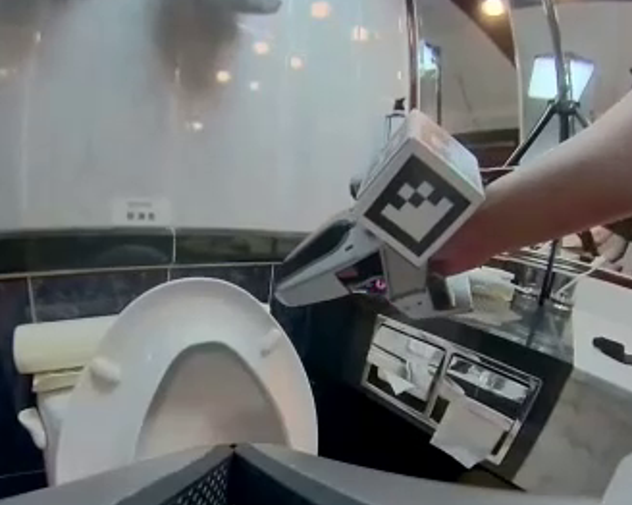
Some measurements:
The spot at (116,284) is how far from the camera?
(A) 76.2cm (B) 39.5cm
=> (B) 39.5cm
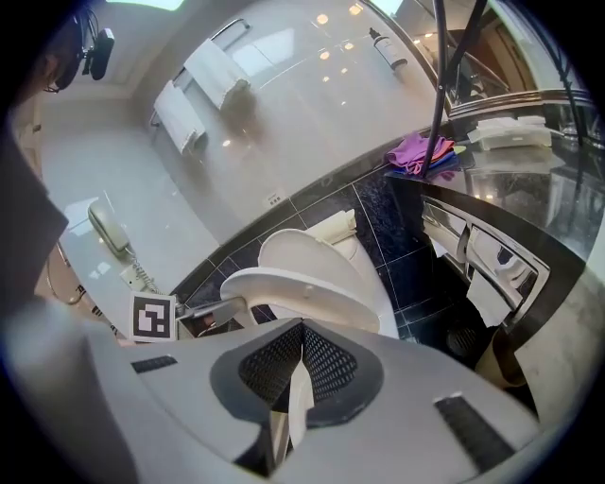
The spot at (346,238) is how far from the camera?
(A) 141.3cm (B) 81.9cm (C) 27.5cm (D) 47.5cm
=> (D) 47.5cm
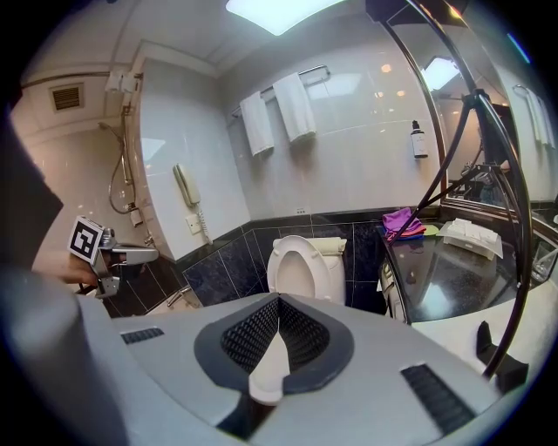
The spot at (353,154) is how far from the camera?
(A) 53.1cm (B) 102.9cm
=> (A) 53.1cm
